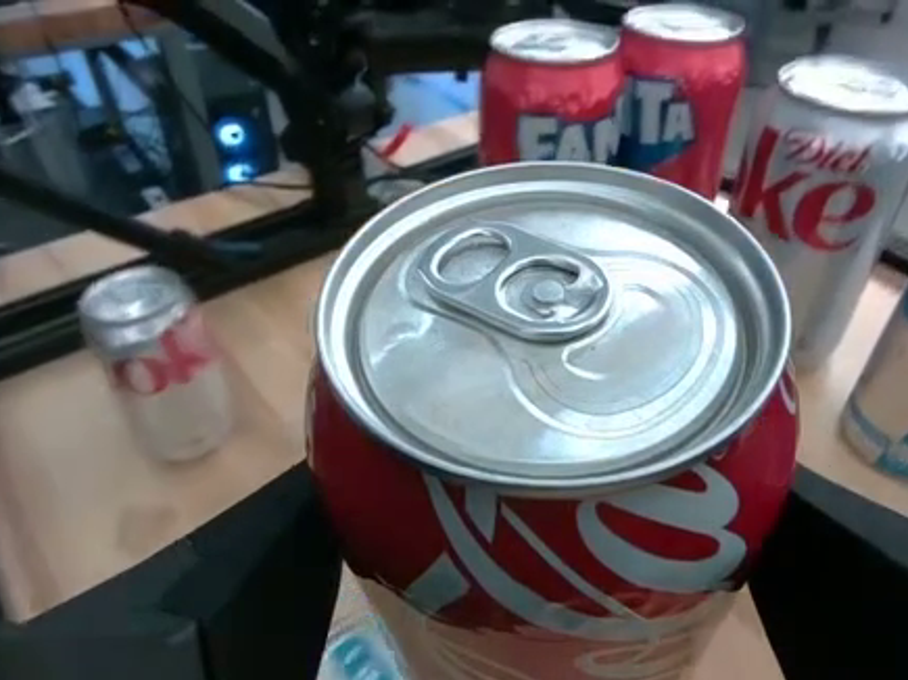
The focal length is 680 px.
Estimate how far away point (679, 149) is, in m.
0.32
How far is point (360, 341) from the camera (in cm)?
8.1
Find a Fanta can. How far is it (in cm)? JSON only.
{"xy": [547, 94], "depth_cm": 27.8}
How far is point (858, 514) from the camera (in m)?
0.08
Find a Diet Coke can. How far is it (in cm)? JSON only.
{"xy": [833, 190], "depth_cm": 25.0}
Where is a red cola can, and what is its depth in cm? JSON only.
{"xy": [558, 420], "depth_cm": 7.4}
